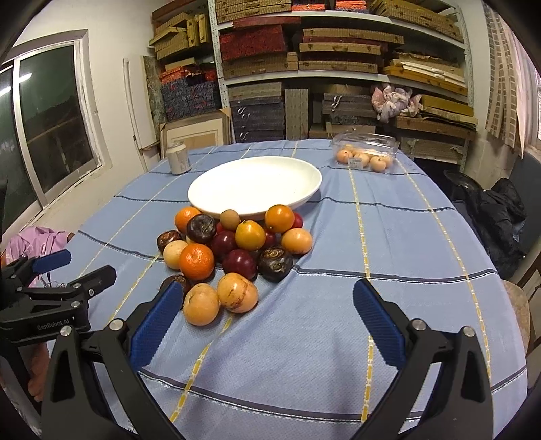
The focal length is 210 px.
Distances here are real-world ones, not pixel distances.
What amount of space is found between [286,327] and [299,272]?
2.91 inches

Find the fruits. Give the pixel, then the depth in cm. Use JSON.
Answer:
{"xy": [236, 254], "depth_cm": 23.7}

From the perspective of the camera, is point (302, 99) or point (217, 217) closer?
point (217, 217)

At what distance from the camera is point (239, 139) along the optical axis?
1502 mm

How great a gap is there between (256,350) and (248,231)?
135 millimetres

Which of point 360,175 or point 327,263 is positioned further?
point 360,175

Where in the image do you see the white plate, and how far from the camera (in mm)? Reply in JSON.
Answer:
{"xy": [304, 176], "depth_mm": 425}

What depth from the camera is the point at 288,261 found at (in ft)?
0.791

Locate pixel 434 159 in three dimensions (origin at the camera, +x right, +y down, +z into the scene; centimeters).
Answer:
(118.5, -44.9, 106.0)

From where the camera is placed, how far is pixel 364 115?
1157 millimetres

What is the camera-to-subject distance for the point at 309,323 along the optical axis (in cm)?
19.1

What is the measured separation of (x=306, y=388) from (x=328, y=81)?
156.3 centimetres

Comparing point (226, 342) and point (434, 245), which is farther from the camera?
point (434, 245)

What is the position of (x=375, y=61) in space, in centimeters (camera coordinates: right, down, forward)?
(71.4, -106.7, 92.1)

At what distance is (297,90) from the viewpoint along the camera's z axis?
1.206m

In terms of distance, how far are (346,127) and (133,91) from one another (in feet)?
5.366

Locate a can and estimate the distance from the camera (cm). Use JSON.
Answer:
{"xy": [178, 158], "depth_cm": 54.7}

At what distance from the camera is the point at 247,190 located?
0.418m

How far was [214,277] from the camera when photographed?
0.253 m

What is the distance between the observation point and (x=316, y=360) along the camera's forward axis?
0.157 metres
